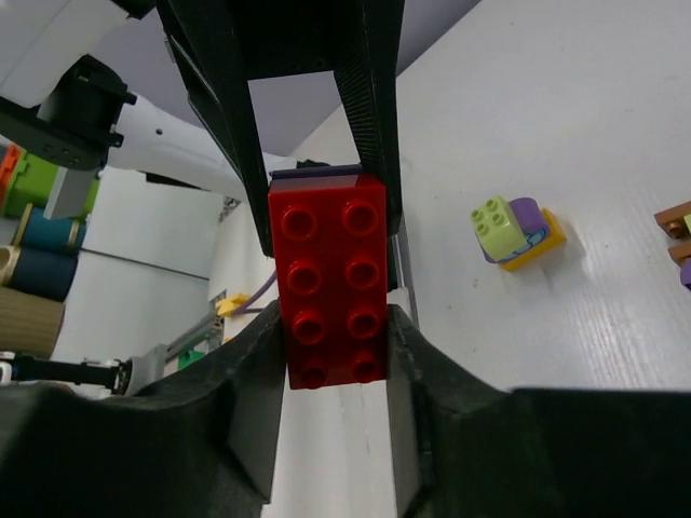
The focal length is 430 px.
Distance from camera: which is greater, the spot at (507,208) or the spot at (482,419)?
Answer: The spot at (507,208) lies farther out.
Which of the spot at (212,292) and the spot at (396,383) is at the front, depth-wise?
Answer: The spot at (396,383) is nearer the lens.
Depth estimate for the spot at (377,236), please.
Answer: It's 12.6cm away.
